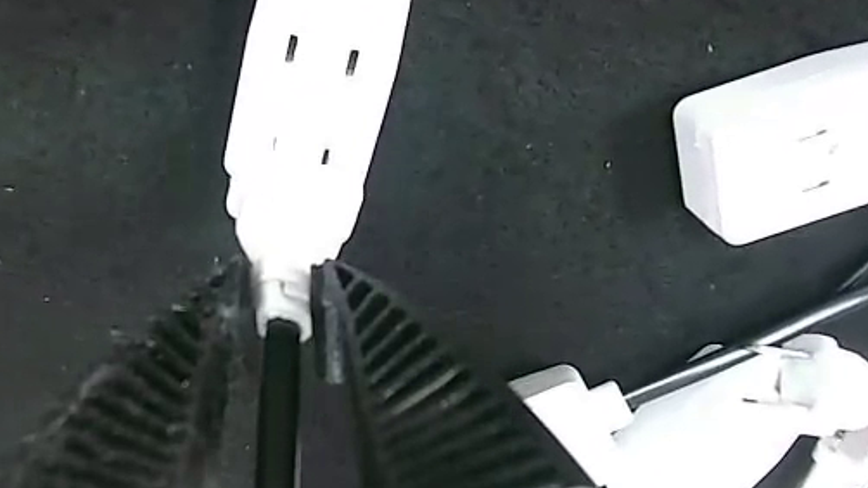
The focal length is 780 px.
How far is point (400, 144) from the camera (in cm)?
17.8
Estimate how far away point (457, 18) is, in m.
0.165
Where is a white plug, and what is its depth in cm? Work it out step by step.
Position in the image: (785, 147)
Endpoints: (772, 68), (822, 218)
Size in pixels = √((822 - 772)² + (218 - 68)²) = 158 px
Real size ≈ 3.3 cm
Distance from the camera = focal length · real size / size in pixels = 780 · 3.3 / 158 = 16.3 cm
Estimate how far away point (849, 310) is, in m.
0.194
